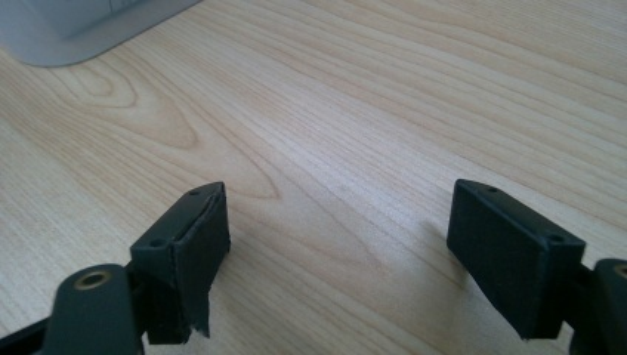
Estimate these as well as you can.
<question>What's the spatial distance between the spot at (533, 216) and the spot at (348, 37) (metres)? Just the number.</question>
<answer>0.120</answer>
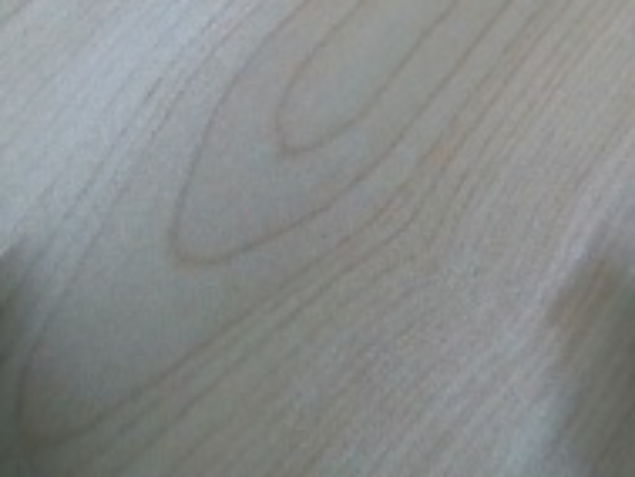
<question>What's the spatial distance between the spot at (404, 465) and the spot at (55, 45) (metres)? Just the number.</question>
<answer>0.078</answer>
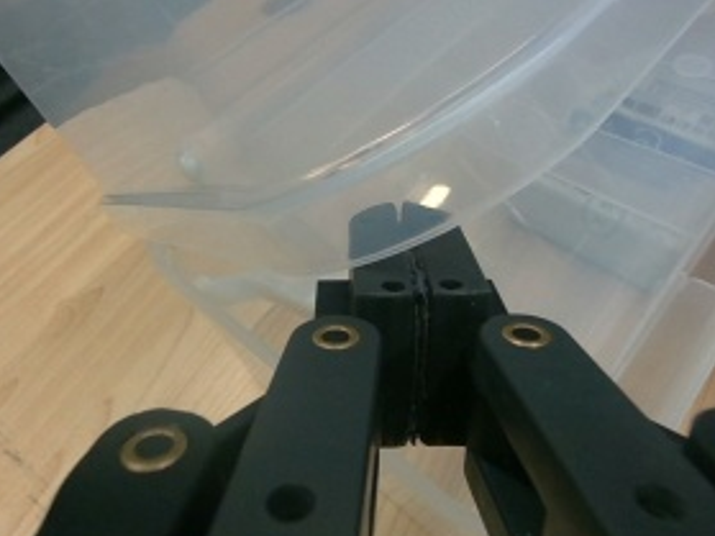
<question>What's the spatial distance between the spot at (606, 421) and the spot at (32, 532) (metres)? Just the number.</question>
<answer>0.279</answer>
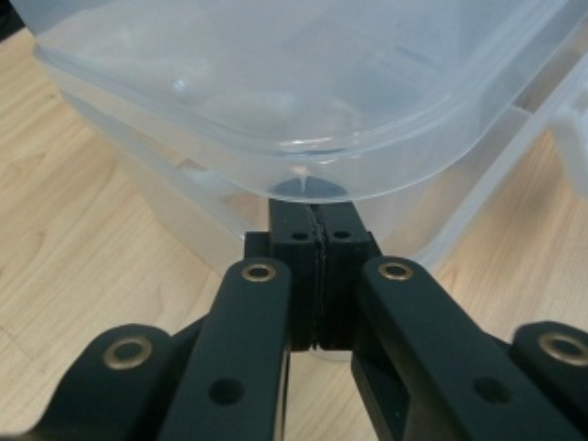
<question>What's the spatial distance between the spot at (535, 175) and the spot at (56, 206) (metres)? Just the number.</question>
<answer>0.312</answer>
